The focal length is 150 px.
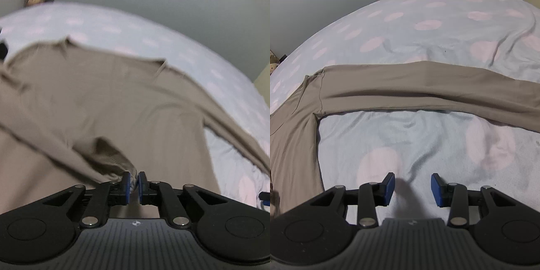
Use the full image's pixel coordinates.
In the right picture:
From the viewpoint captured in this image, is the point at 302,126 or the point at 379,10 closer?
the point at 302,126

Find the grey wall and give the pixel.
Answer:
(291,18)

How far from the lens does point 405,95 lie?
0.216m

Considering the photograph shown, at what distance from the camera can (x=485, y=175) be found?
14.3 centimetres

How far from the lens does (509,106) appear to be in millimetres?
158

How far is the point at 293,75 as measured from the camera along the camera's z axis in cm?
46.5

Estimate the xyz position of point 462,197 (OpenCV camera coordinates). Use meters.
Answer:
(0.031, 0.034, 0.075)

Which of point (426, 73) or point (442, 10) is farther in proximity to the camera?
point (442, 10)

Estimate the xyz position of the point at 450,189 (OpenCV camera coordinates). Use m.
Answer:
(0.029, 0.035, 0.093)

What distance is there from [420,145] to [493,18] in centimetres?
38.1

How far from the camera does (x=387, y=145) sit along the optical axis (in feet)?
0.641

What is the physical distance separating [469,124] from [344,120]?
7.38 inches

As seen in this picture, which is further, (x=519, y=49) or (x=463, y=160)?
(x=519, y=49)

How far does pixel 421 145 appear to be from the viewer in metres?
0.180

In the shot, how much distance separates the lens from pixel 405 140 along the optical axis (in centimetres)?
19.0

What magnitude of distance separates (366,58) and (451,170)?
0.291 metres

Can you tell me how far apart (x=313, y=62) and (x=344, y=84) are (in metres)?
0.301

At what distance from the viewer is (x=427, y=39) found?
10.86 inches
